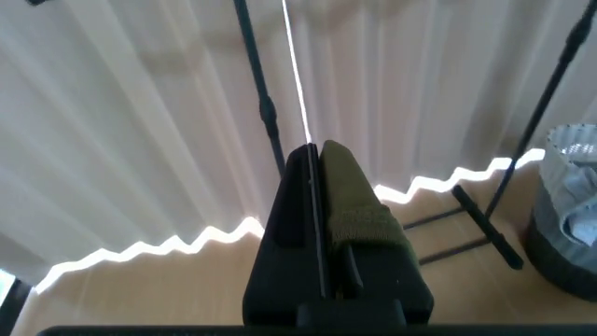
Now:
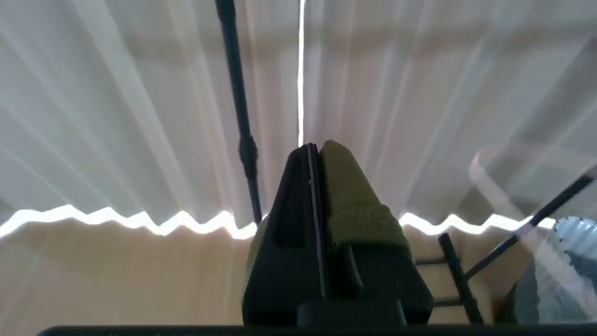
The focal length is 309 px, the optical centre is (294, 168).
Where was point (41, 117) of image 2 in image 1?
[71, 153]
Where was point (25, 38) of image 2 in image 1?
[55, 77]
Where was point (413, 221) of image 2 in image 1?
[424, 183]
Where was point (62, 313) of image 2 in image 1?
out of view
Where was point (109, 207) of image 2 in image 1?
[140, 241]
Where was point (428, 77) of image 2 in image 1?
[400, 31]
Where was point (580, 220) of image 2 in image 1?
[568, 127]
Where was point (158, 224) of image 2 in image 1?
[188, 243]
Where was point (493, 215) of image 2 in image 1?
[494, 158]
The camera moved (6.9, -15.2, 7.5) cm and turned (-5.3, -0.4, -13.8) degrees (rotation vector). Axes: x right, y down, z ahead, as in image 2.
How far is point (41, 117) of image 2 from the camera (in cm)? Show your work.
Same point in image 1: (71, 153)
Lens distortion: small
Corrected for the turn = (71, 153) rotated by (5.3, 0.4, 13.8) degrees = (84, 71)
Disparity in y = 71 − 117 = -46 px
Pixels from centre = 71 − 168 = -97 px
Depth = (focal length × move down − pixels from centre × move ahead) / disparity = (309 × (-15.2) − (-97) × 7.5) / (-46) = (-4696.8 − (-727.5)) / (-46) = -3969.3 / (-46) = 86.3 cm
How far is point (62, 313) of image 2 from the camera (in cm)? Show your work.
Same point in image 1: out of view, so can't triangulate
Estimated depth ≈ 117.3 cm
